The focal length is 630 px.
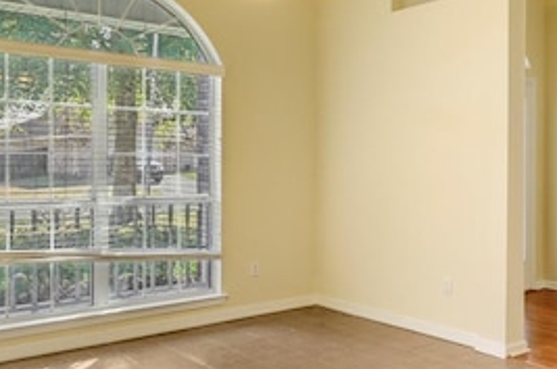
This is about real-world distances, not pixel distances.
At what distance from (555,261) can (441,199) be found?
2.29 meters

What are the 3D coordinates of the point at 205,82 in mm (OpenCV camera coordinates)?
(-561, -812, 4997)

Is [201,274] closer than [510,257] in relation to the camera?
No

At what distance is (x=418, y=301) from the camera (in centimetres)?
471

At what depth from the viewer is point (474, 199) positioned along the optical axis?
14.1ft

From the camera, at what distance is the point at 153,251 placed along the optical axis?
475 centimetres

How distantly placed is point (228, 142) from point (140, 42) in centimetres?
100

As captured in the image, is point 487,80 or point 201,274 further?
point 201,274

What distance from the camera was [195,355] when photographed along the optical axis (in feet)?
13.7

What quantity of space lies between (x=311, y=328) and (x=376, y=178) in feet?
4.20

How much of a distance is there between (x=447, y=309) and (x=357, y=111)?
1.76 meters

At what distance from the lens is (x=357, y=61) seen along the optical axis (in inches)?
204

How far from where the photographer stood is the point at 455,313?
14.5 ft

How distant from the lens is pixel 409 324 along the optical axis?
475 cm

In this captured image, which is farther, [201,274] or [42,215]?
[201,274]

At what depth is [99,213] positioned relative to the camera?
450 centimetres

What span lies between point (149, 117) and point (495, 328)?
2.85 metres

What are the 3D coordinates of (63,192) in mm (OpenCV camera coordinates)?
(-1426, 49, 4359)

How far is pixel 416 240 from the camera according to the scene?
473cm

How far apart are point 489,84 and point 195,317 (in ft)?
9.04

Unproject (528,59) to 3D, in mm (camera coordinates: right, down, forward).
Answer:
(2477, -1236, 5995)
